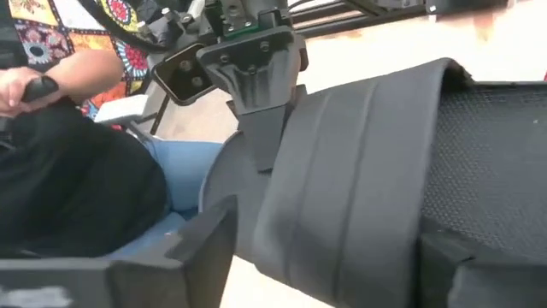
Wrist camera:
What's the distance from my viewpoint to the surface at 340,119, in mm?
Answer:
102
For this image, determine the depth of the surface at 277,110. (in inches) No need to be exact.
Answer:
6
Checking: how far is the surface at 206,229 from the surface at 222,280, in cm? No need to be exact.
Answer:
2
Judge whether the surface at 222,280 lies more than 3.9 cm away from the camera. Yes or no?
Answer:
Yes
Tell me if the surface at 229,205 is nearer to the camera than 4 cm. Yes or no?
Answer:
No
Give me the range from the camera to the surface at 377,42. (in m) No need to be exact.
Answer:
0.51
